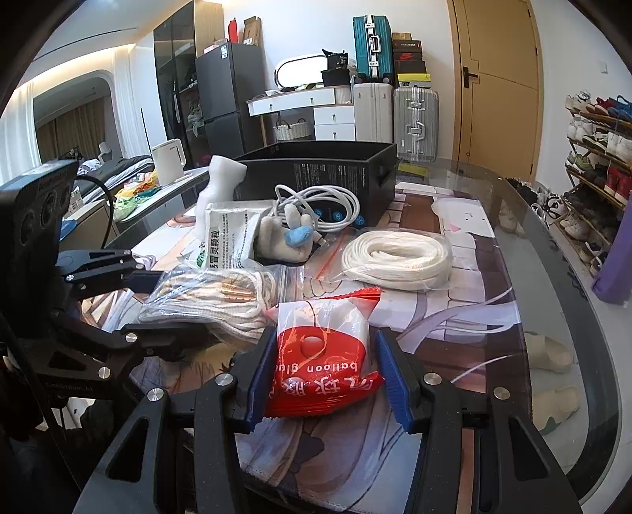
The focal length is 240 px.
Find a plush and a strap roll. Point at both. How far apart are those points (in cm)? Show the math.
Plush: pixel (288, 237), depth: about 18.7 cm
Strap roll: pixel (399, 257), depth: about 17.3 cm
Offset across the image: about 8.5 cm
Depth offset = 18.7 - 17.3 = 1.4 cm
Total distance = sqrt(offset across the image^2 + depth offset^2) = sqrt(8.5^2 + 1.4^2) = 8.6 cm
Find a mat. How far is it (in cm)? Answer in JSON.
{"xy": [454, 316], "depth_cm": 14.7}
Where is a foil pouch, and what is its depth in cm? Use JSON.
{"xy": [229, 233], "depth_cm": 18.8}
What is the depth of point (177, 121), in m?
2.072
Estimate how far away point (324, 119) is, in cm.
171.9
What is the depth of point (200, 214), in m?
0.221
